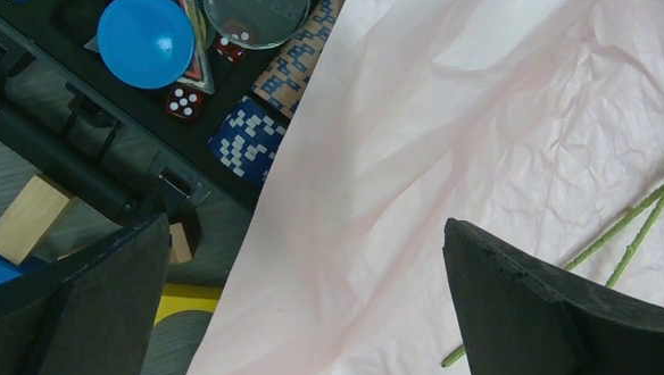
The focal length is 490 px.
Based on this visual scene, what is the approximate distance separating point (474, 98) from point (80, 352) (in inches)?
7.49

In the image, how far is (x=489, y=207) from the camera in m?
0.356

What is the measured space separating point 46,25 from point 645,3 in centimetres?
40.5

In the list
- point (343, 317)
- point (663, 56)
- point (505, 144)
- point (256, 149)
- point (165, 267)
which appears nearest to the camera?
point (165, 267)

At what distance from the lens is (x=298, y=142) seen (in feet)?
0.633

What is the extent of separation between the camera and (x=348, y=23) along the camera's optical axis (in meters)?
0.177

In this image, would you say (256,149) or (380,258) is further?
(380,258)

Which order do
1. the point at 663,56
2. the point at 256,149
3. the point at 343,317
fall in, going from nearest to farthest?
1. the point at 256,149
2. the point at 343,317
3. the point at 663,56

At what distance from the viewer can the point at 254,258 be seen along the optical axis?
0.207 metres

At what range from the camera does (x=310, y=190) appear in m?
0.215

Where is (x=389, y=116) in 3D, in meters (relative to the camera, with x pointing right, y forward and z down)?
(0.025, 0.215, -0.031)

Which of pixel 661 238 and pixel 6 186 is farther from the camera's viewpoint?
pixel 661 238

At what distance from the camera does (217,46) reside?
26.0cm

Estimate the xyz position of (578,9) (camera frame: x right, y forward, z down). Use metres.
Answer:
(0.112, 0.223, -0.081)

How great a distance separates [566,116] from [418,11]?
22.1 cm

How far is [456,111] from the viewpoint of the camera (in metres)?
0.228

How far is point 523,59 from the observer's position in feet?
0.730

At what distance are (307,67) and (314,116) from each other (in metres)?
0.075

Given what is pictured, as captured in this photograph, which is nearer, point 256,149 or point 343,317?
point 256,149

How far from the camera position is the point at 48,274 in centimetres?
9.5

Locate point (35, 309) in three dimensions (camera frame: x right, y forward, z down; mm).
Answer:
(-47, 77, 20)

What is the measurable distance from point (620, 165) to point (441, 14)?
0.261 meters

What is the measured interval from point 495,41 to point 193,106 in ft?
0.504
